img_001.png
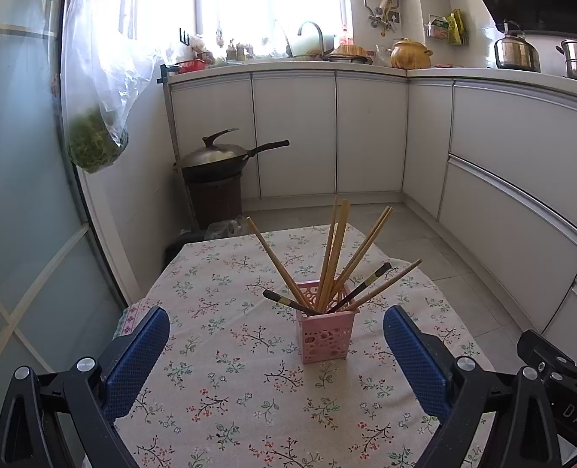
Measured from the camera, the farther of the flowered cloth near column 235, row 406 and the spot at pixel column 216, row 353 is the spot at pixel column 216, row 353.
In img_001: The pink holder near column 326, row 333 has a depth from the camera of 326 mm.
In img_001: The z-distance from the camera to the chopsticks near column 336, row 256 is 362 mm.
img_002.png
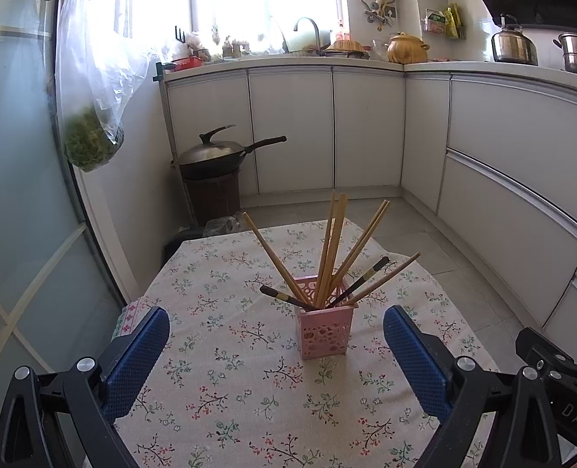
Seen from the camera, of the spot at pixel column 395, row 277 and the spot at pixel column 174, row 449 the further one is the spot at pixel column 395, row 277.
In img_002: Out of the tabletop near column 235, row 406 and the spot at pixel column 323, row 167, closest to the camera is the tabletop near column 235, row 406.
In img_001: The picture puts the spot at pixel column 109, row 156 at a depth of 281 mm.
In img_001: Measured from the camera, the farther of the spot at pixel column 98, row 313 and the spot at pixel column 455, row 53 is the spot at pixel column 455, row 53.
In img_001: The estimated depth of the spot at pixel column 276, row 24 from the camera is 1413 mm.
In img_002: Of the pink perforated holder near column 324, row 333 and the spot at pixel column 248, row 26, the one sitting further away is the spot at pixel column 248, row 26.
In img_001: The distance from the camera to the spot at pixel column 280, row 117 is 1181 mm.
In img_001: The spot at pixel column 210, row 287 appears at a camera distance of 505 mm.
